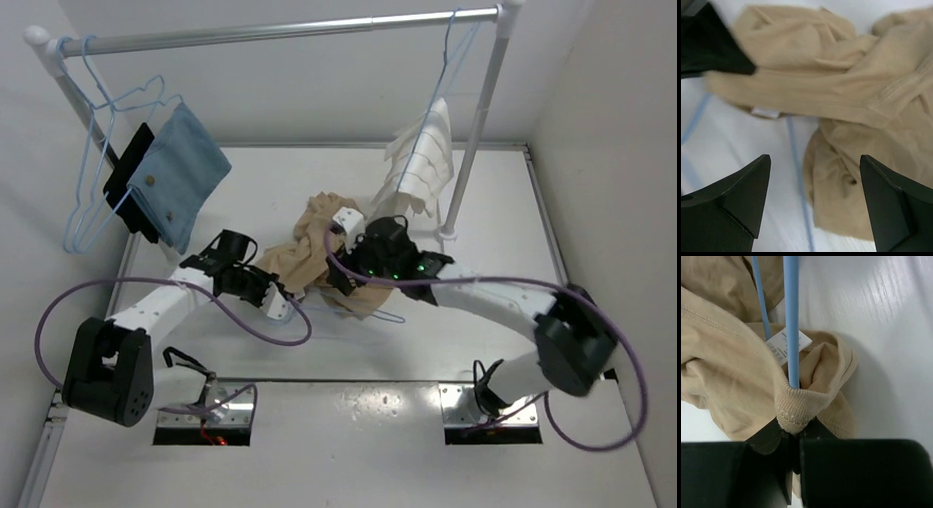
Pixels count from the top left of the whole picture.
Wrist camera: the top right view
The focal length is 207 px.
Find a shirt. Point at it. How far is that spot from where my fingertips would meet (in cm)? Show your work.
Where the fingertips would meet: pixel (814, 158), depth ~ 14.9 cm
Shirt: pixel (857, 89), depth ~ 23.2 cm
Forward = object depth - fingertip depth = 23.2 - 14.9 = 8.3 cm
Right of the fingertips ~ 4.6 cm
Down from the fingertips ~ -6.5 cm
Straight-line distance = sqrt(forward**2 + right**2 + down**2) = sqrt(8.3**2 + 4.6**2 + (-6.5)**2) = 11.5 cm
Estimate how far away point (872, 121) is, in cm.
22.4
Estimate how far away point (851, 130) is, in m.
0.25
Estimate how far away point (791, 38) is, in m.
0.24
